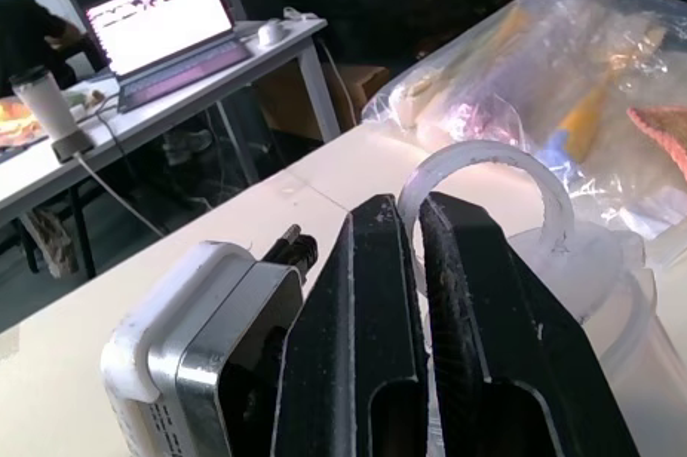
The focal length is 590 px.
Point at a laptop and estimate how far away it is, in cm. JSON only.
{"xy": [183, 11], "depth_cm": 159.1}
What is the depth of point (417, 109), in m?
0.636
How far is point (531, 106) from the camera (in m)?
0.544
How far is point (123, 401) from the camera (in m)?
0.117
